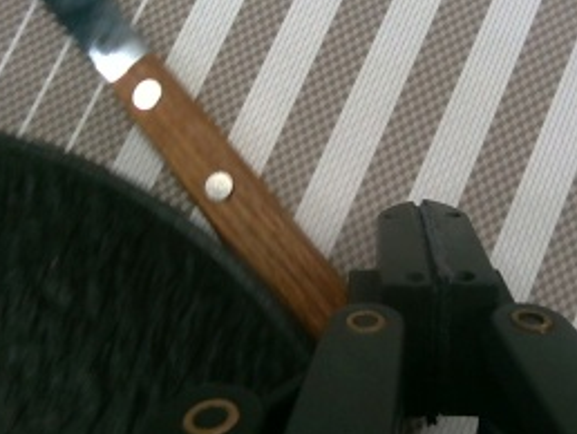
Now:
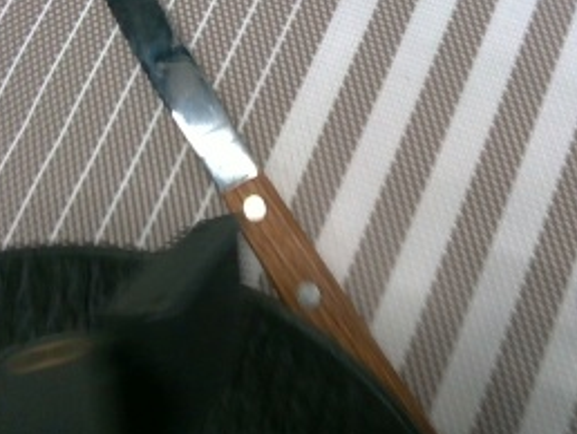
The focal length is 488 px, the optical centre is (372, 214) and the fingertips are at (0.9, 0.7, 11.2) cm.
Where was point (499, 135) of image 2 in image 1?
[444, 26]
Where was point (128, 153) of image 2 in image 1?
[0, 43]
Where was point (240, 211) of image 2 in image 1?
[130, 98]
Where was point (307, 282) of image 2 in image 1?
[217, 172]
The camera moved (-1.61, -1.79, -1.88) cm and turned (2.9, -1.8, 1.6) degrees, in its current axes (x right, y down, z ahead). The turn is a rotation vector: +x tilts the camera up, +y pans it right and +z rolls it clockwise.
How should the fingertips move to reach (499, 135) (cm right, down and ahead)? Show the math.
Same point in image 1: (444, 26)
Lens distortion: small
Corrected for the turn = (444, 26) rotated by (-2.9, 1.8, -1.6) degrees = (453, 51)
Parallax in y = 51 - 135 = -84 px
Pixels from centre = 51 - 214 = -163 px
Depth = (focal length * move down - pixels from centre * move ahead) / parallax = (488 * (-1.79) - (-163) * (-1.88)) / (-84) = (-873.52 - 306.44) / (-84) = -1179.96 / (-84) = 14.0 cm
Right of the camera = (x - centre x) * depth / focal length = (499 - 372) * 14.0 / 488 = 3.6 cm
Down from the camera = (y - centre y) * depth / focal length = (135 - 214) * 14.0 / 488 = -2.3 cm
Offset = (right, down, depth) - fingertips = (3.6, -2.3, 14.0) - (0.9, 0.7, 11.2) = (2.7, -3.0, 2.8) cm
Is that point where the fingertips would close? no
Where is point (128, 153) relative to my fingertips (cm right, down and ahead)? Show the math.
Same point in image 1: (0, 43)
Lens distortion: small
Corrected for the turn = (0, 43) rotated by (-2.9, 1.8, -1.6) degrees = (25, 84)
Parallax in x = 25 - 128 = -103 px
Pixels from centre = 25 - 372 = -347 px
Depth = (focal length * move right - pixels from centre * move ahead) / parallax = (488 * (-1.61) - (-347) * (-1.88)) / (-103) = (-785.68 - 652.36) / (-103) = -1438.04 / (-103) = 14.0 cm
Right of the camera = (x - centre x) * depth / focal length = (128 - 372) * 14.0 / 488 = -7.0 cm
Down from the camera = (y - centre y) * depth / focal length = (153 - 214) * 14.0 / 488 = -1.8 cm
Offset = (right, down, depth) - fingertips = (-7.0, -1.8, 14.0) - (0.9, 0.7, 11.2) = (-7.9, -2.5, 2.8) cm
Is that point where the fingertips would close? no
